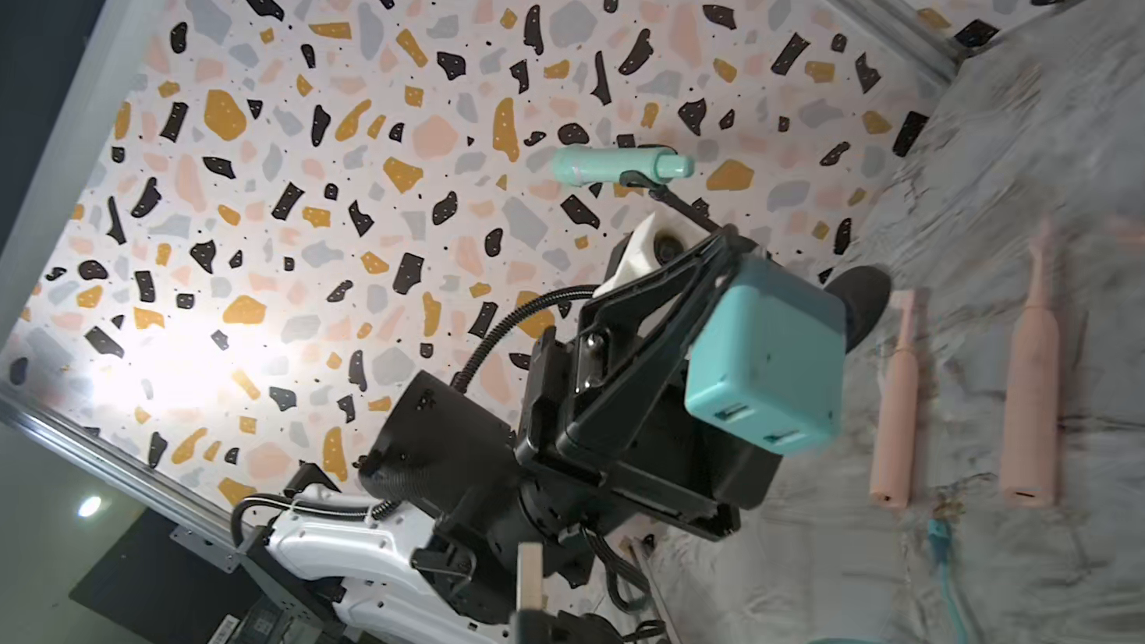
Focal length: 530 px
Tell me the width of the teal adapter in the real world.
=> 4.3 centimeters
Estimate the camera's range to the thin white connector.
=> 10.2 centimeters
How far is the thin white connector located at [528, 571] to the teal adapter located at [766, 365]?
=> 8.7 centimeters
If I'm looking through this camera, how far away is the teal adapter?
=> 14.5 centimeters
